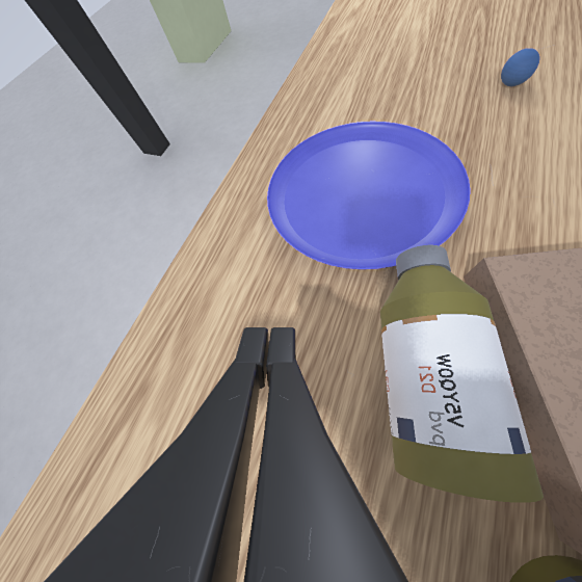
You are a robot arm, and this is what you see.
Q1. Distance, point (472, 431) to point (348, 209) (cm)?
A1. 17.8 cm

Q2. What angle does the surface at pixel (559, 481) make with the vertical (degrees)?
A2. 0°

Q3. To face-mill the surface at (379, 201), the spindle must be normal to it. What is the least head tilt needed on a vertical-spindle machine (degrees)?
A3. 0°

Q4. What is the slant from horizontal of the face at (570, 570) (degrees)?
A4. 90°

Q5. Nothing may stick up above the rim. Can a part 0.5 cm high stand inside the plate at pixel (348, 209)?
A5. yes

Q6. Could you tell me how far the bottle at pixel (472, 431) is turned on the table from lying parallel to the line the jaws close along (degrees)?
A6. 87°

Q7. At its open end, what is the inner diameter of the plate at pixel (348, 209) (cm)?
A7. 16.8 cm

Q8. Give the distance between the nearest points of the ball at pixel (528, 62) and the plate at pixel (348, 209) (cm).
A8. 10.9 cm

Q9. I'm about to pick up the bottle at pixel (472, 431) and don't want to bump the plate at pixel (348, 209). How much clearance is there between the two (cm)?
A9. 0.5 cm

